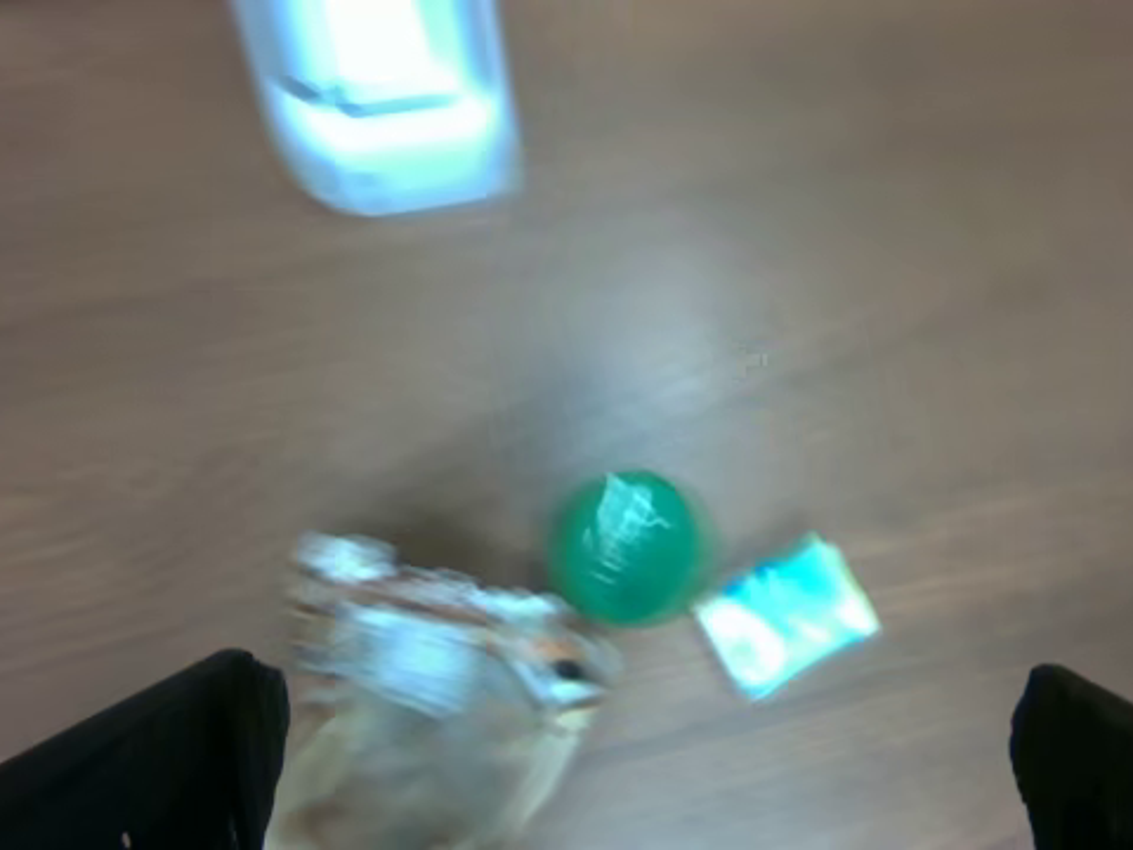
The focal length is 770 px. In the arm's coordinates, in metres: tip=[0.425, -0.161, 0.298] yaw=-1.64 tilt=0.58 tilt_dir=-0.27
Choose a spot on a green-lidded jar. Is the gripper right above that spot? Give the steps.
Green-lidded jar: at (629, 546)
Where the gripper would land: (565, 566)
Error right in the image ≈ 0.026 m
Error up in the image ≈ 0.008 m
Image right, in the arm's axes = (cos(yaw), sin(yaw)) = (cos(-1.64), sin(-1.64)) = (-0.069, -0.998)
Image up, in the arm's axes = (-sin(yaw), cos(yaw)) = (0.998, -0.069)
Move = error right × image right + error up × image up = 0.026 × (-0.069, -0.998) + 0.008 × (0.998, -0.069) = (0.006, -0.026) m
Goal = tip + move = (0.425, -0.161) + (0.006, -0.026) = (0.431, -0.187) m
Distance to move = √(0.006² + (-0.026)²) = 0.027 m
Lined up (within 0.02 m)? 0.027 ≥ 0.02, so no
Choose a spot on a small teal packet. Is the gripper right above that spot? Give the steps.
Small teal packet: at (791, 612)
Where the gripper would land: (565, 566)
Error right in the image ≈ 0.114 m
Error up in the image ≈ -0.026 m
Image right, in the arm's axes = (cos(yaw), sin(yaw)) = (cos(-1.64), sin(-1.64)) = (-0.069, -0.998)
Image up, in the arm's axes = (-sin(yaw), cos(yaw)) = (0.998, -0.069)
Move = error right × image right + error up × image up = 0.114 × (-0.069, -0.998) + (-0.026) × (0.998, -0.069) = (-0.034, -0.112) m
Goal = tip + move = (0.425, -0.161) + (-0.034, -0.112) = (0.391, -0.273) m
Distance to move = √((-0.034)² + (-0.112)²) = 0.117 m
Lined up (within 0.02 m)? 0.117 ≥ 0.02, so no
